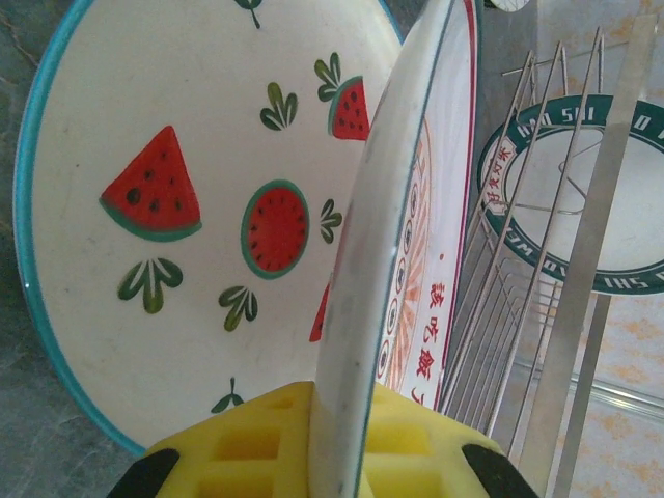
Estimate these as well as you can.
The depth of the point at (x=298, y=334) is 18.4 cm.
The depth of the point at (x=57, y=33) is 8.9 cm.
The depth of the point at (x=339, y=451) is 5.6 cm.
The depth of the point at (x=113, y=81) is 10.9 cm.
The depth of the point at (x=376, y=406) is 7.6 cm.
